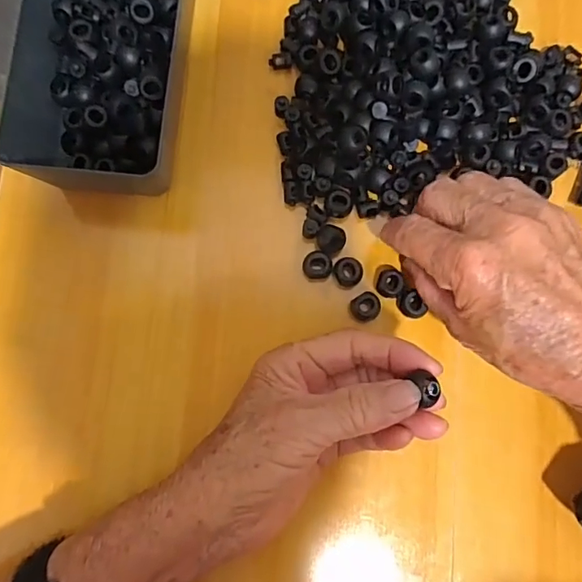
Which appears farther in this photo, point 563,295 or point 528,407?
point 528,407

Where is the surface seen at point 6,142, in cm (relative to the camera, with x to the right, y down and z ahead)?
(-15.5, -8.0, 26.2)

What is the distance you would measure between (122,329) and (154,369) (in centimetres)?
3.2

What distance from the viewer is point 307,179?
0.30 metres

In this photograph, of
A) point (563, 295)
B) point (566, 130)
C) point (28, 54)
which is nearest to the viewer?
point (563, 295)

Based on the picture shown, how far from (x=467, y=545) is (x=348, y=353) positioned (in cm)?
14.1

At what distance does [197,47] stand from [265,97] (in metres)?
0.06

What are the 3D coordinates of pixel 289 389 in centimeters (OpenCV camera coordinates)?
(-0.1, 4.8, 23.3)

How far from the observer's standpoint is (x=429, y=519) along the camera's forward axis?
0.28m

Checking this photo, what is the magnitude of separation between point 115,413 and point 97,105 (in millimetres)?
185

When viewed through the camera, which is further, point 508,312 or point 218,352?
point 218,352

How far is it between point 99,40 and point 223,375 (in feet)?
0.71

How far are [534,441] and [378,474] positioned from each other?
9.5 cm

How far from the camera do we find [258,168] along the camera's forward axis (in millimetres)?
312

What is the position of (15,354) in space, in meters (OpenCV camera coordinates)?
(-0.167, 0.039, 0.290)

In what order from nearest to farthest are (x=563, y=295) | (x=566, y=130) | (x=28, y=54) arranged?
(x=563, y=295) < (x=28, y=54) < (x=566, y=130)

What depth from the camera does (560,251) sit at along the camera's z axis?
217 millimetres

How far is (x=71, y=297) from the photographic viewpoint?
11.60 inches

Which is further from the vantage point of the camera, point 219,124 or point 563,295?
point 219,124

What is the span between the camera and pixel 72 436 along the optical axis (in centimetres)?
28.4

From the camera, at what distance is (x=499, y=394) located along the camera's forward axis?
0.29 m

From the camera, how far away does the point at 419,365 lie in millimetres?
234

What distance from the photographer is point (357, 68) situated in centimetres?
30.7
